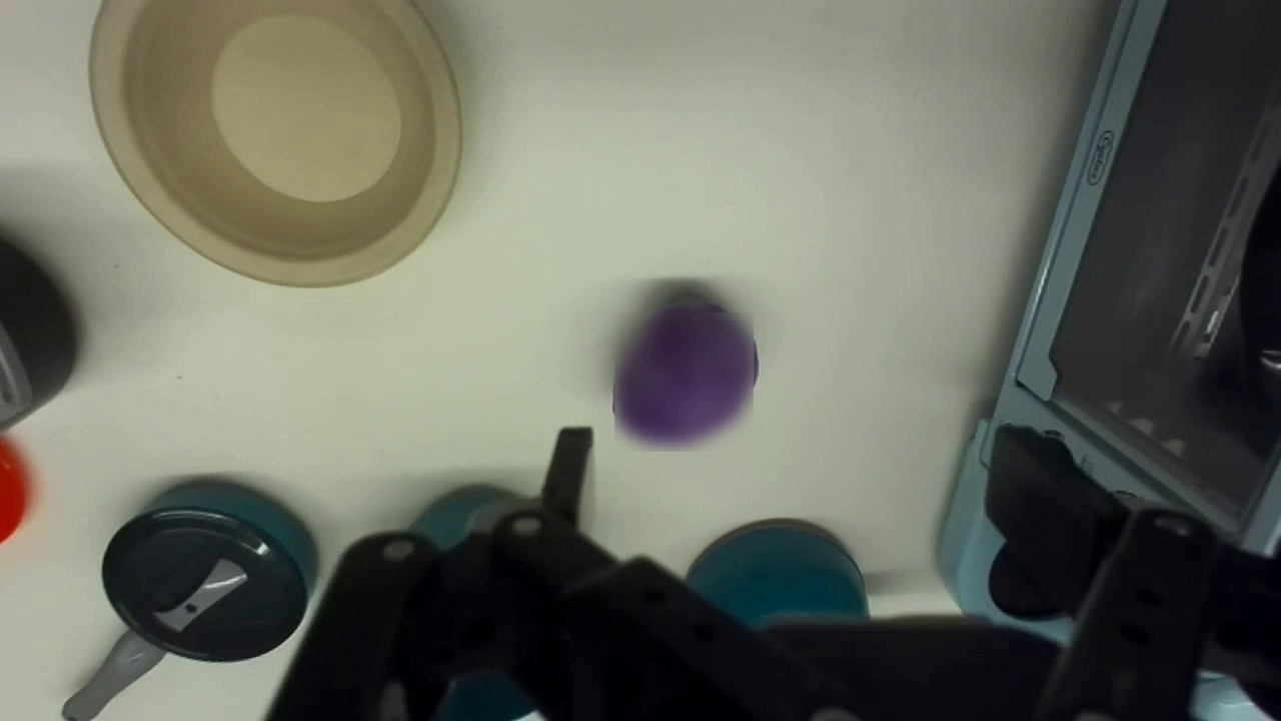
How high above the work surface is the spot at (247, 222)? approximately 2.0 cm
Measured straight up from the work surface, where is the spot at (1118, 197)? approximately 5.8 cm
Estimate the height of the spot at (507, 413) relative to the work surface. approximately 0.0 cm
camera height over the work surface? approximately 39.3 cm
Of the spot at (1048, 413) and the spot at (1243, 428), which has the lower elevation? the spot at (1048, 413)
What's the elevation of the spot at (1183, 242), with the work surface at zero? approximately 9.2 cm
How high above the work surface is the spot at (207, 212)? approximately 2.6 cm
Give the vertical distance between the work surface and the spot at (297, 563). approximately 2.6 cm
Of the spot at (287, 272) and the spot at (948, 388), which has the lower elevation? the spot at (948, 388)
